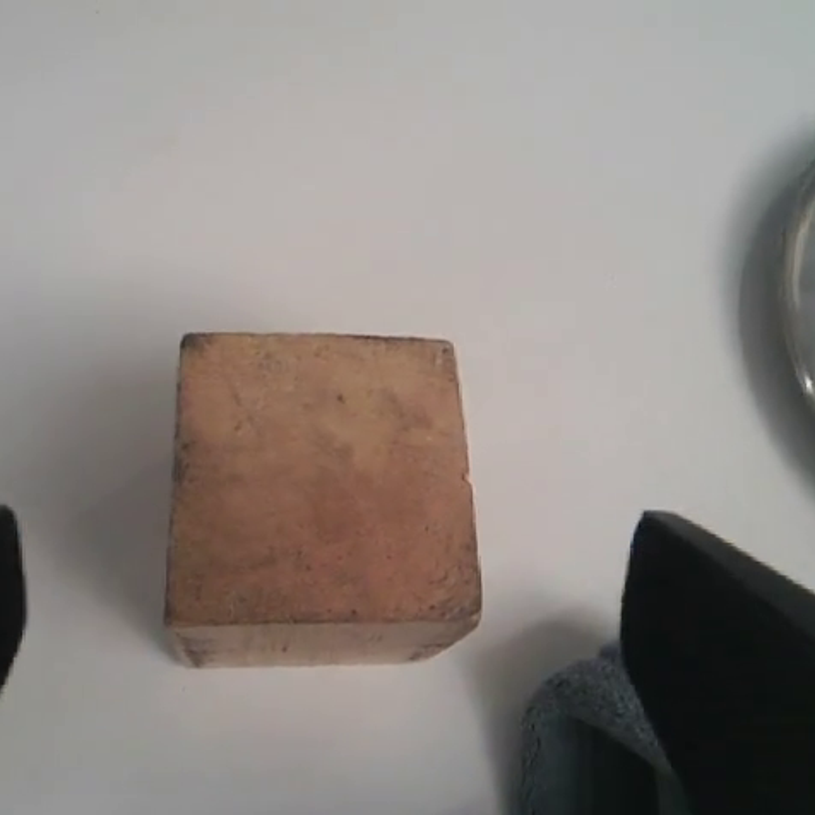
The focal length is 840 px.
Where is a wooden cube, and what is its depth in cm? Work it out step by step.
Position in the image: (319, 488)
Opposite edges: (172, 499), (475, 499)
Span in pixels = 475 − 172 = 303 px
Physical span ≈ 7.9 cm
Depth = focal length × physical span ÷ span in pixels = 840 × 7.9 ÷ 303 = 21.9 cm
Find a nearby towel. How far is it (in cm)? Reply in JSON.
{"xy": [564, 747], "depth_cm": 25.1}
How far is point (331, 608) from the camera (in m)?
0.207
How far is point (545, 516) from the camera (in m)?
0.304
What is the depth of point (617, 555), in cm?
30.0
